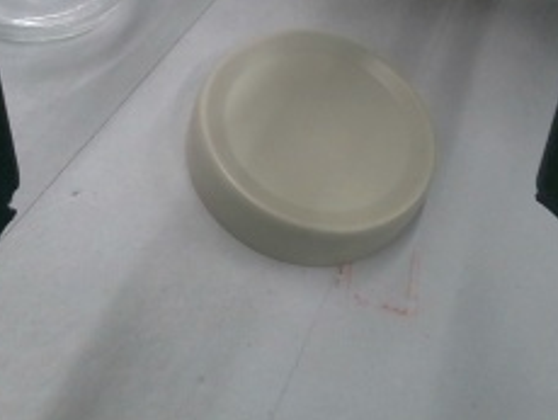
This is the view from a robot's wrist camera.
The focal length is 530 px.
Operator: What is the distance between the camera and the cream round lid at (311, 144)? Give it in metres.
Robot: 0.170
